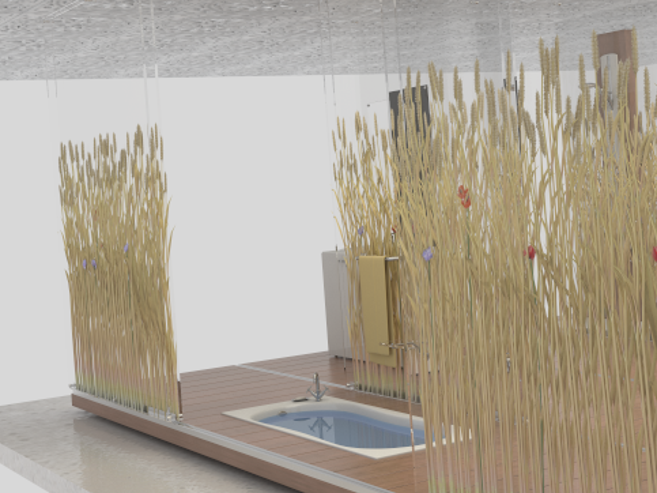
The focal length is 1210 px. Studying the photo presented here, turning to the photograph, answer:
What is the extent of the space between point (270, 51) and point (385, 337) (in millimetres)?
6493

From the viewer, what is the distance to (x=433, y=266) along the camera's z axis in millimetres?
4564

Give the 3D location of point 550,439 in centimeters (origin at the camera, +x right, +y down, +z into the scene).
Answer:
(74, 64, 407)

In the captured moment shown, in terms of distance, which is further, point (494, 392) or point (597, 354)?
point (494, 392)

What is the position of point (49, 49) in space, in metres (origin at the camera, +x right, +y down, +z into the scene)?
(-1.93, -1.36, 8.31)

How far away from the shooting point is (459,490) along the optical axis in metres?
4.55

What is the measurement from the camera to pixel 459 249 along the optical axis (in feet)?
14.5

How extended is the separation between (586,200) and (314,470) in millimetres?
2282

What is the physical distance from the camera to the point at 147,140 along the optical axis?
6908mm

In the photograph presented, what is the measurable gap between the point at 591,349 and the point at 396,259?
318 cm

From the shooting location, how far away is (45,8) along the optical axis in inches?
359

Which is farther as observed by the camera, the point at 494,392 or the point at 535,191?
the point at 494,392

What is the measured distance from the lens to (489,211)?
4.24 meters

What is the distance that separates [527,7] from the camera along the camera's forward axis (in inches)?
156

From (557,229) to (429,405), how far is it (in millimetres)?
1053

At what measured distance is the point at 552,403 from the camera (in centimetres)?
404

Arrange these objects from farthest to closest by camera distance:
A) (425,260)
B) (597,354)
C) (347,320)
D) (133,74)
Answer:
(347,320), (133,74), (425,260), (597,354)

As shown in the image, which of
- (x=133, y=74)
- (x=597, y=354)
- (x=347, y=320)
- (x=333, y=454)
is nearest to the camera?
(x=597, y=354)

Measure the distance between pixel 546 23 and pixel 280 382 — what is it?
4.70 m

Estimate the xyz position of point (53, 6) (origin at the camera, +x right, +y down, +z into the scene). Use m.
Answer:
(-2.07, -1.81, 9.02)

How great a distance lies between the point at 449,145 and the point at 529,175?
0.46 meters

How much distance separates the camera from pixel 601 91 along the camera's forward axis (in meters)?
3.70

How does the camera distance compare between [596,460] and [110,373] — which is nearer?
[596,460]
